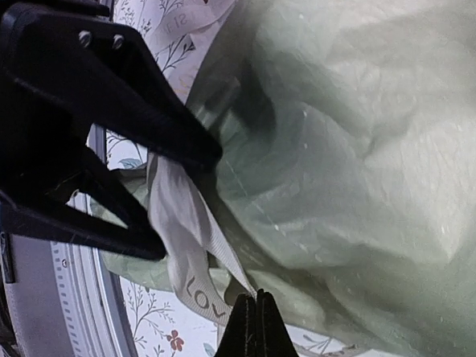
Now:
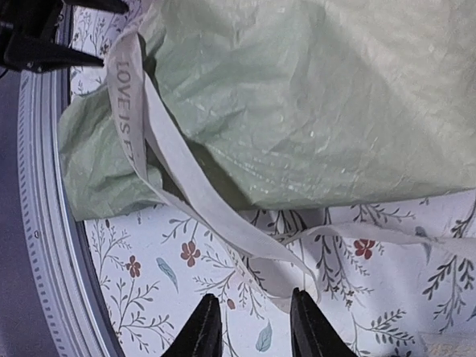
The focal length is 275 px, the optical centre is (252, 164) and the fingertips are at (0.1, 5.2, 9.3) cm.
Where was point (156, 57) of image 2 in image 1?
[221, 131]
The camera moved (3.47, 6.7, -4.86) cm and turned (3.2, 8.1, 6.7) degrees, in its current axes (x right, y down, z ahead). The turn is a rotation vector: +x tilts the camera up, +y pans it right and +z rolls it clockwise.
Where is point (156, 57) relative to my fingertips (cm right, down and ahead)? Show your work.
In image 1: (221, 131)
Lens distortion: too large to triangulate
Depth ≈ 16.8 cm
Right of the camera ≈ -6.5 cm
Down from the camera ≈ -7.2 cm
Offset = (right, down, depth) − fingertips = (-6.5, -7.2, 16.8) − (0.1, 5.2, 9.3) = (-6.6, -12.4, 7.5) cm
Between the fingers? no
